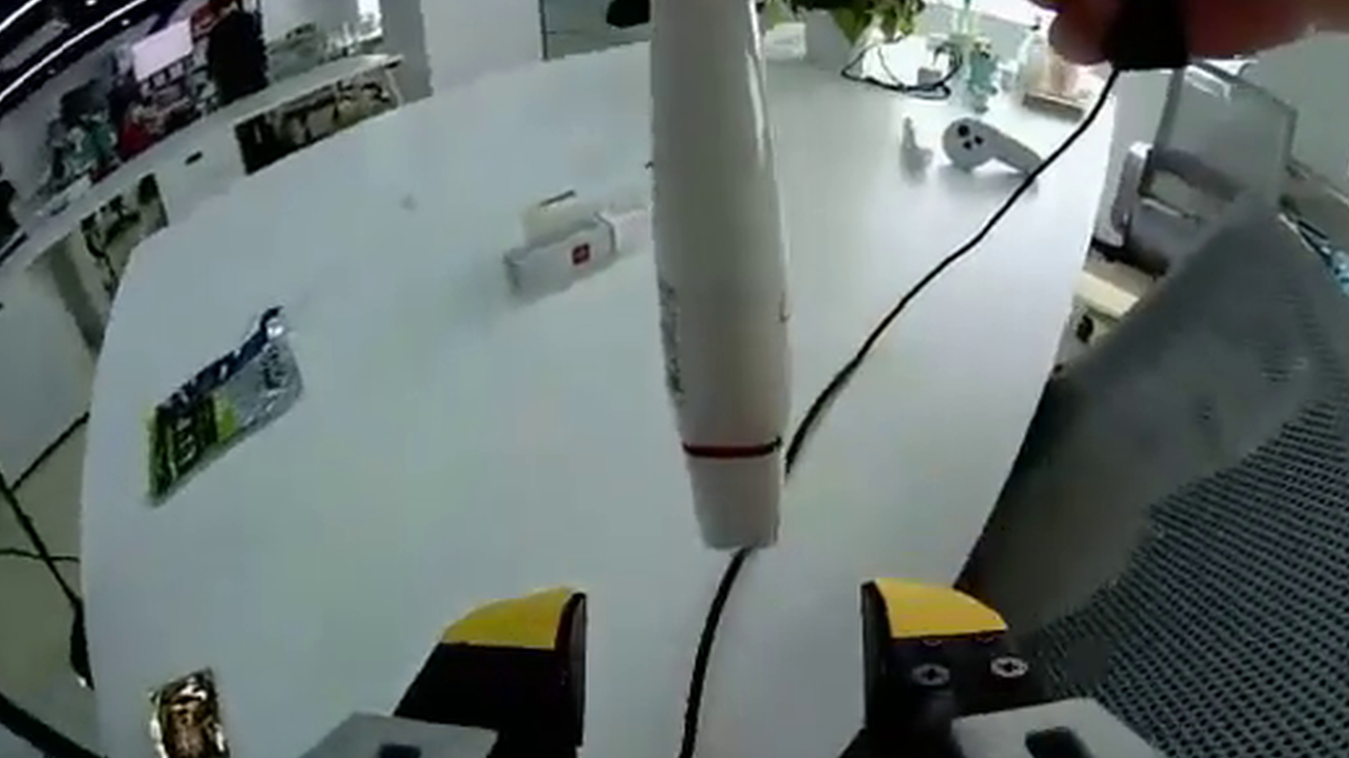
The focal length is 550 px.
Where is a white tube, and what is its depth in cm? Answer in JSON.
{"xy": [717, 186], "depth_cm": 10.1}
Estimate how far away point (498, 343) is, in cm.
33.9
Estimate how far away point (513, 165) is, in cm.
58.8
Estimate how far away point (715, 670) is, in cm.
18.5
